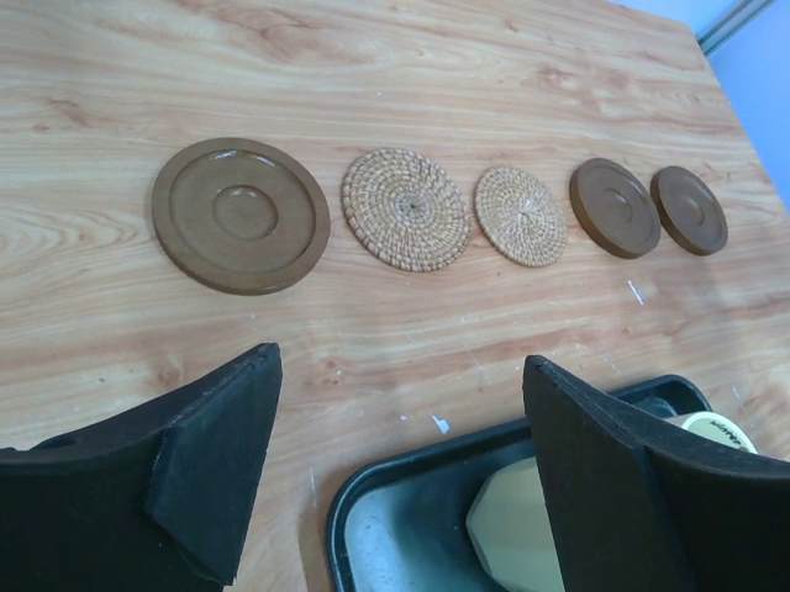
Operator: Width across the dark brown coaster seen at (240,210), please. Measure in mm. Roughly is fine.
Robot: About 107 millimetres across.
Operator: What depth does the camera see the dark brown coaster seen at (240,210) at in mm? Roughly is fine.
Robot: It's roughly 308 millimetres from the lens.
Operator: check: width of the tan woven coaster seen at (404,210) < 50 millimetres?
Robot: Nope
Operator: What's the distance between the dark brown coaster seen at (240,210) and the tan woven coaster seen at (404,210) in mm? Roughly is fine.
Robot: Straight line: 120 millimetres.
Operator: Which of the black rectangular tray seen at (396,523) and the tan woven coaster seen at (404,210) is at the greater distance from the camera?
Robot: The farther one is the tan woven coaster.
